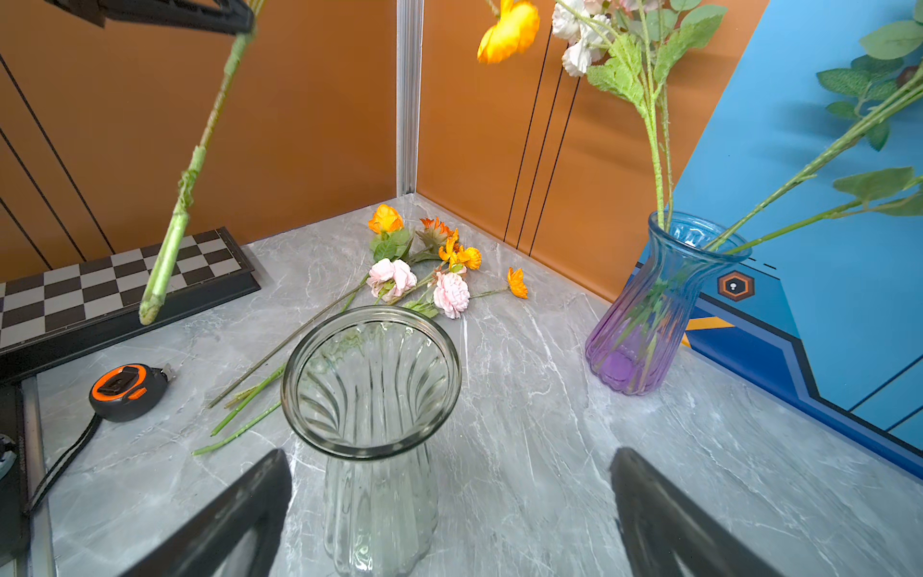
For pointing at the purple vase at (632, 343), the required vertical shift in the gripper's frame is down.
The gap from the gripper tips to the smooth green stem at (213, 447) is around 14.6 inches.
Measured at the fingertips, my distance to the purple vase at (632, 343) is 16.2 inches.
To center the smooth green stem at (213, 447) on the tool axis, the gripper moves 9.7 inches to the left and 8.5 inches down.
